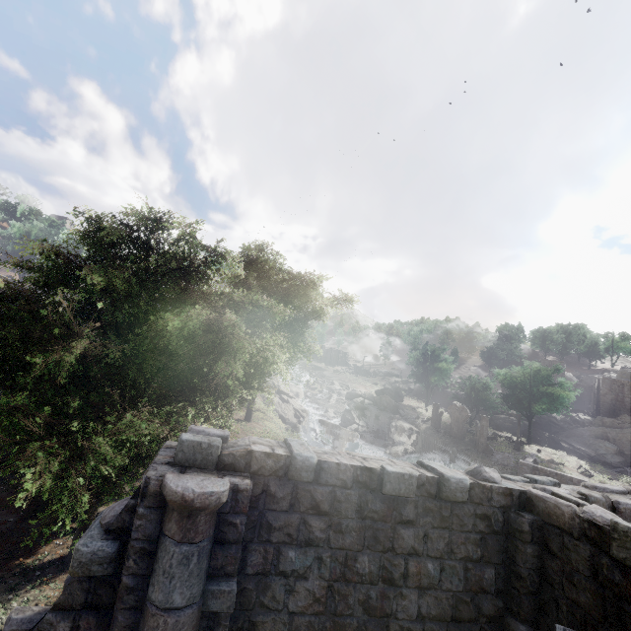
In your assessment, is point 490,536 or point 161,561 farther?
point 490,536

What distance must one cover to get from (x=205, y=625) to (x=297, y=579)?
47.5 inches

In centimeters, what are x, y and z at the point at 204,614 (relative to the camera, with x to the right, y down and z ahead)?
(-132, 357, 377)

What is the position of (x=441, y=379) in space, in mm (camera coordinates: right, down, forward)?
(25239, 12768, 63344)

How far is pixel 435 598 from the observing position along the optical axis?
4723mm

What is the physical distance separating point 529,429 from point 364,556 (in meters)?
57.8

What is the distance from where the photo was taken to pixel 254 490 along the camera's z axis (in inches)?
170

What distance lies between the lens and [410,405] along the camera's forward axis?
202ft

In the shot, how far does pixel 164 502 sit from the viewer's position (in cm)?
377

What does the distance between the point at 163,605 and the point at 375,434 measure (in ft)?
161

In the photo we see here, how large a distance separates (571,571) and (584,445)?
63.0m

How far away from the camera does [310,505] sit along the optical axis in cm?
447

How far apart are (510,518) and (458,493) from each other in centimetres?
112

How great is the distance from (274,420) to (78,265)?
1998cm

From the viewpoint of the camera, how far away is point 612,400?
177 ft

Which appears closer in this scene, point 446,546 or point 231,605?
point 231,605

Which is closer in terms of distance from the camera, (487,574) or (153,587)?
(153,587)

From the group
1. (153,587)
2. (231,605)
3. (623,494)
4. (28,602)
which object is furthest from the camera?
(28,602)

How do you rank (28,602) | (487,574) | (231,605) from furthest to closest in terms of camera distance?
(28,602)
(487,574)
(231,605)

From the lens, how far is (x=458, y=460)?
39875mm

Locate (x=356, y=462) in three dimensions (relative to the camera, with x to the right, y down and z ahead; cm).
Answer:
(63, 226, 483)

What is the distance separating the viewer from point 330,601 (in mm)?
4391

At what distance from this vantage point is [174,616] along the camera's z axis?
3436mm
